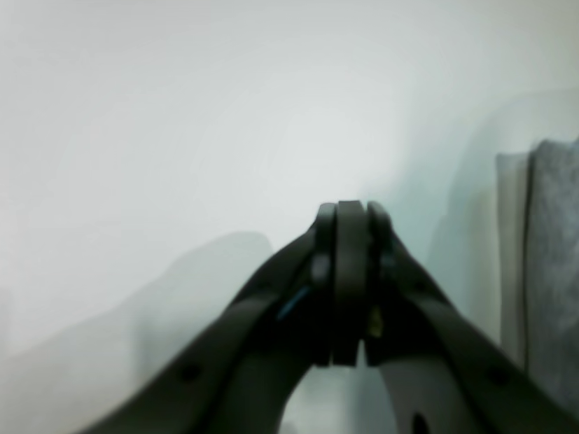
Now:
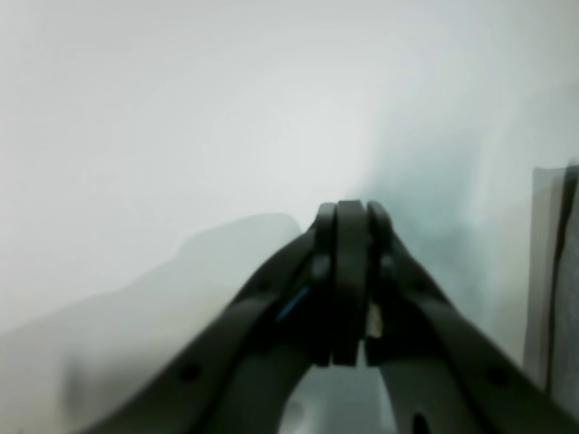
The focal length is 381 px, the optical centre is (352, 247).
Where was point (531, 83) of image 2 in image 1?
[469, 88]
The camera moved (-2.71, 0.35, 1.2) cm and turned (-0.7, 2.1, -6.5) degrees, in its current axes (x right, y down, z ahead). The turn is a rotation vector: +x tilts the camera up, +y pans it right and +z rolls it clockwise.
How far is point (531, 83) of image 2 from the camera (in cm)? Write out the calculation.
In image 1: (469, 88)
Lens distortion: small
With the camera's turn undone = (469, 88) rotated by (0.7, -2.1, 6.5) degrees = (472, 98)
Disparity in x = 472 - 531 = -59 px
Pixels from centre = 472 - 352 = 120 px
Depth = (focal length · move right - pixels from centre · move ahead) / disparity = (381 · (-2.71) - 120 · 1.2) / (-59) = (-1032.51 - 144) / (-59) = -1176.51 / (-59) = 19.9 cm
